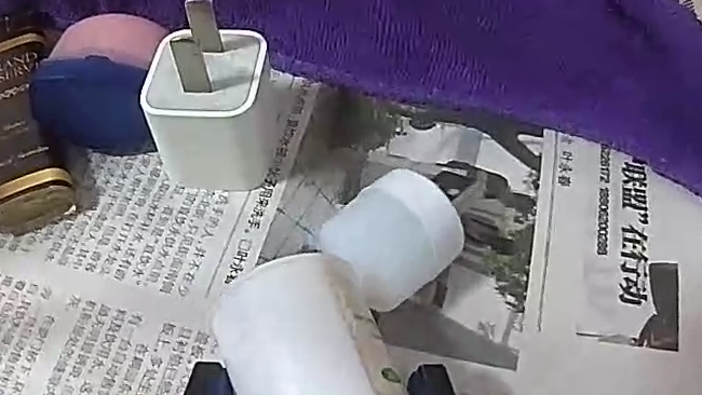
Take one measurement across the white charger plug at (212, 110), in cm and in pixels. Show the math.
Physical size ≈ 3.9 cm
Edge pixels: (189, 188), (236, 30)
Apparent size = sqrt((236 - 189)^2 + (188 - 30)^2) = 165 px
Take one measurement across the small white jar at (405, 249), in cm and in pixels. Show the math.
Physical size ≈ 2.2 cm
Edge pixels: (358, 196), (433, 281)
Apparent size = sqrt((433 - 358)^2 + (281 - 196)^2) = 113 px
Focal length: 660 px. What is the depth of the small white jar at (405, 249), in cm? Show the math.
Distance = focal length * physical size / apparent size = 660 * 2.2 / 113 = 12.8 cm
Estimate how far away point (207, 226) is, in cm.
15.5
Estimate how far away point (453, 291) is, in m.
0.14
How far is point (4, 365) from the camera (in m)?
0.14
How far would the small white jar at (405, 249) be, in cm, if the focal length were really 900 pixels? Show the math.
Distance = focal length * physical size / apparent size = 900 * 2.2 / 113 = 17.5 cm
